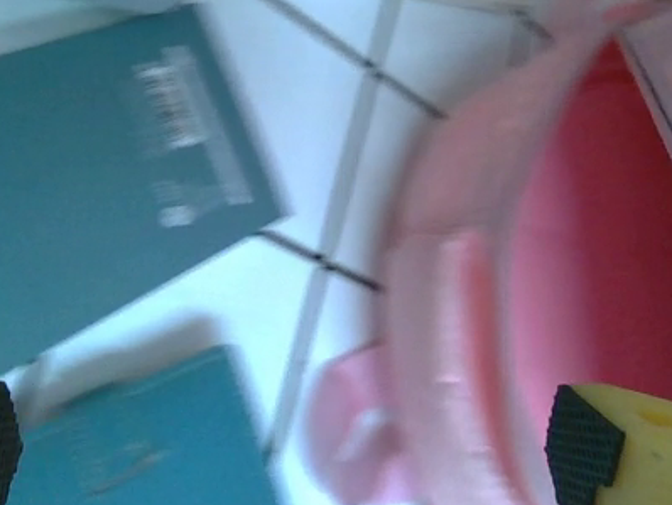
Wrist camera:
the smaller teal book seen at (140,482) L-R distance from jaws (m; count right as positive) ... -0.04
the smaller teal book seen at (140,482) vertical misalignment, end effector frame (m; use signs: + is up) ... -0.11
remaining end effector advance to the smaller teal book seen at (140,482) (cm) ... 8
